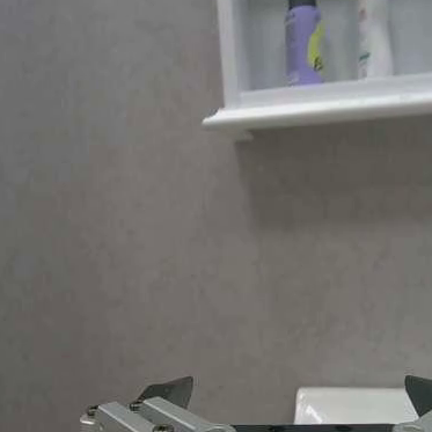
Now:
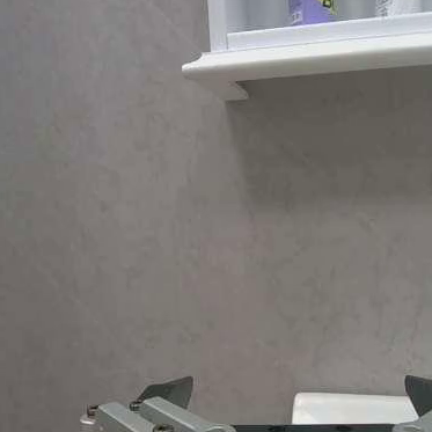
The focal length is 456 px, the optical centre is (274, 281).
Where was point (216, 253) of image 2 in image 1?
[227, 269]
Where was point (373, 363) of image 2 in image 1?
[364, 360]
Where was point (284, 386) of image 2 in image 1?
[286, 382]
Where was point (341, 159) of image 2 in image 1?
[332, 188]
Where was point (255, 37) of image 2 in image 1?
[261, 95]
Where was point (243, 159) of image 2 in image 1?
[250, 189]
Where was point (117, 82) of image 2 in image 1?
[142, 126]
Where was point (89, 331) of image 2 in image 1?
[116, 339]
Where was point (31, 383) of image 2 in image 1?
[64, 387]
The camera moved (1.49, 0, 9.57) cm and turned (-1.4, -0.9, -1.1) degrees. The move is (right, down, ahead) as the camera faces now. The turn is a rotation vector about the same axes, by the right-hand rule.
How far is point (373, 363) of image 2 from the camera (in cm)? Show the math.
Same point in image 1: (364, 360)
Lens distortion: small
Corrected for the turn = (364, 360) rotated by (1.4, 0.9, 1.1) degrees = (370, 351)
Disparity in y = 351 - 363 = -12 px
Pixels from centre = 351 - 281 = 70 px
Depth = (focal length · move down - pixels from centre · move ahead) / disparity = (456 · 0 - 70 · 9.57) / (-12) = (0 - 669.9) / (-12) = -669.9 / (-12) = 55.8 cm
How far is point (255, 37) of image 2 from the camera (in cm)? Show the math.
Same point in image 1: (261, 95)
Lens distortion: small
Corrected for the turn = (261, 95) rotated by (1.4, 0.9, 1.1) degrees = (272, 82)
Disparity in y = 82 - 37 = 45 px
Pixels from centre = 82 - 281 = -199 px
Depth = (focal length · move down - pixels from centre · move ahead) / disparity = (456 · 0 - (-199) · 9.57) / 45 = (0 - (-1904.43)) / 45 = 1904.43 / 45 = 42.3 cm
